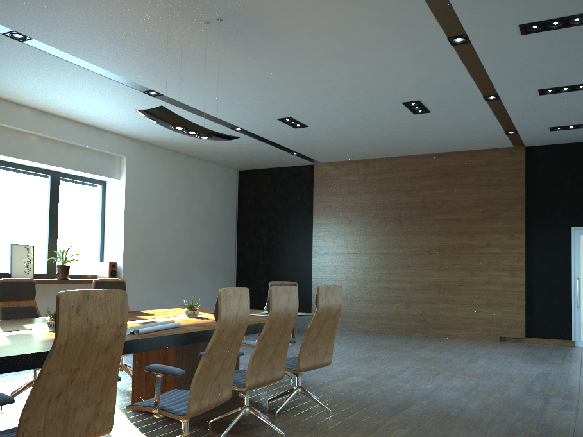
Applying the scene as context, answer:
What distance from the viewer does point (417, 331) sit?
1139cm

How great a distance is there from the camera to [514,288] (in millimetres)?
10615

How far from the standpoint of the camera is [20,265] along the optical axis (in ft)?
30.0

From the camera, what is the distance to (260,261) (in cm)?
1342

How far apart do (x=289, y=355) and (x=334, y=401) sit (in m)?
3.04

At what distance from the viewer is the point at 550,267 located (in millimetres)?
10456

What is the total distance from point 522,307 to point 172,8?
27.0 feet

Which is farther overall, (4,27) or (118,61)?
(118,61)

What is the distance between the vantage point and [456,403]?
210 inches

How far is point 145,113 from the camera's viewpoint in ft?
16.3

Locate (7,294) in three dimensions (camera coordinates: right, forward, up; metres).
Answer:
(-2.62, 5.22, -0.70)

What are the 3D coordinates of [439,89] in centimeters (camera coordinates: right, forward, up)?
(197, 770, 172)

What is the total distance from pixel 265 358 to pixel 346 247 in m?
8.34

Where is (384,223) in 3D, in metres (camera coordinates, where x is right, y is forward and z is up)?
(1.96, 11.96, -0.11)

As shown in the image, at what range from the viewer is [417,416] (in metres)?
4.83

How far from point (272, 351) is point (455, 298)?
25.4ft

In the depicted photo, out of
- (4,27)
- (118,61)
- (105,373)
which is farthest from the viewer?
(118,61)

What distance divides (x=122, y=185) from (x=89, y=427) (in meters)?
8.41

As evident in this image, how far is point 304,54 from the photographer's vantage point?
21.6ft

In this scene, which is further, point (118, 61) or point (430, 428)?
point (118, 61)

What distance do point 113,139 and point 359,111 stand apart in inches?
180

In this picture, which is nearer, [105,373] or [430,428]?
[105,373]

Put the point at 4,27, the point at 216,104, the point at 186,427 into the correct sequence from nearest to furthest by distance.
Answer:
the point at 186,427, the point at 4,27, the point at 216,104
